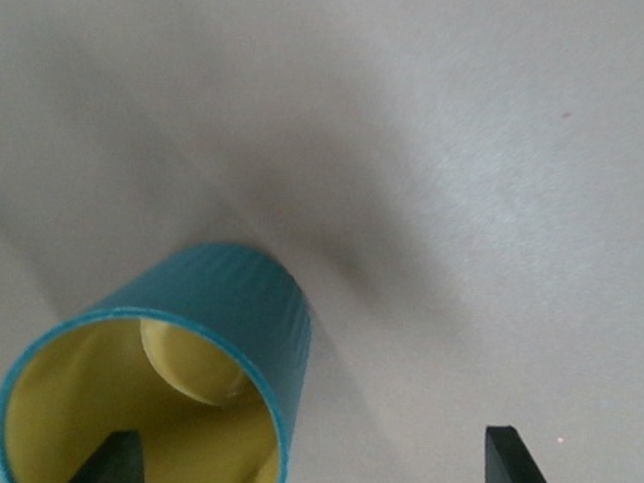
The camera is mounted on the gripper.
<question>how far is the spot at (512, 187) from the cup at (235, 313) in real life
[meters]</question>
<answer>0.120</answer>
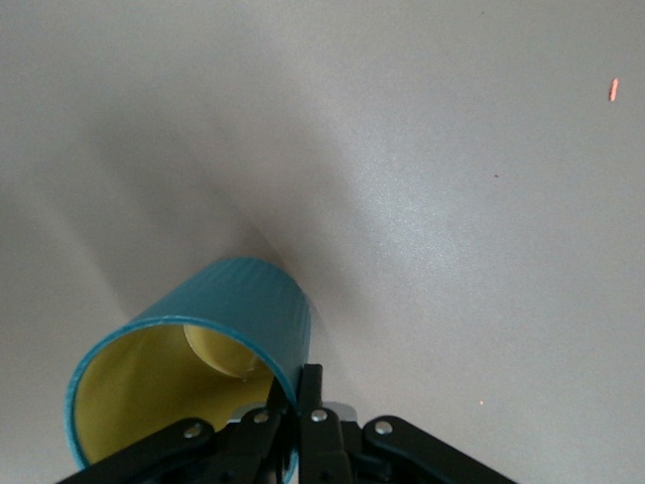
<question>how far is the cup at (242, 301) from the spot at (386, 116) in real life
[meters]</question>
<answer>0.127</answer>
